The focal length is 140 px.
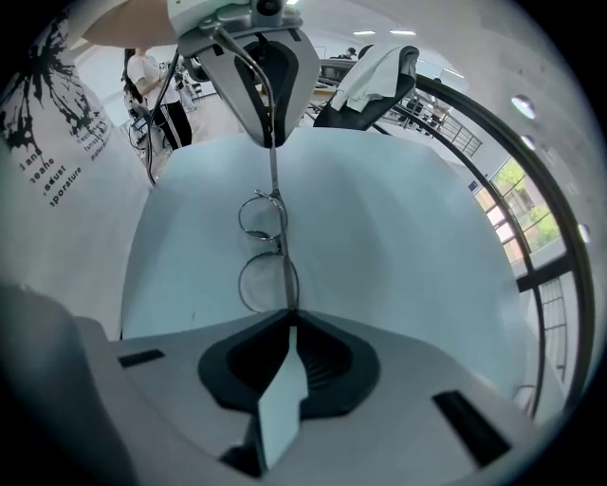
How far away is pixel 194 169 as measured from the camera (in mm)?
202

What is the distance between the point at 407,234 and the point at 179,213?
0.307 metres

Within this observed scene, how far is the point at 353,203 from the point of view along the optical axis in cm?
18.0

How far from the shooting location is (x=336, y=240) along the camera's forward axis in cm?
15.3

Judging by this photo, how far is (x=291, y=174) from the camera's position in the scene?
19.9 cm

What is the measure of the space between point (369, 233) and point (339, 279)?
0.071 metres

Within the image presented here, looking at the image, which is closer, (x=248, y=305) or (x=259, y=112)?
(x=259, y=112)

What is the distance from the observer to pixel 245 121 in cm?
8.8

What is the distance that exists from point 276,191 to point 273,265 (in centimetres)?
9.9

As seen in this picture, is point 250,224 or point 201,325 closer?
point 201,325

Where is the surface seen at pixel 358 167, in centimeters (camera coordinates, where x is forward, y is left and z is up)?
(22.2, -10.5, 12.8)

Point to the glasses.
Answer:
(266, 276)

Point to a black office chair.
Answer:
[346,110]

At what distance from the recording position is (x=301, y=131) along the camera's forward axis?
273 mm

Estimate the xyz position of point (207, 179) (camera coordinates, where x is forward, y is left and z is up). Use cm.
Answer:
(18.9, 13.9, 9.5)

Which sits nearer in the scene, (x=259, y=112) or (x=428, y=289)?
(x=259, y=112)

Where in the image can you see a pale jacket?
[377, 67]

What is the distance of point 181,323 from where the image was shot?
0.103 m

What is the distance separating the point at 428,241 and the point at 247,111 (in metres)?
0.256

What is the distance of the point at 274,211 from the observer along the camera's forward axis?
0.165 m
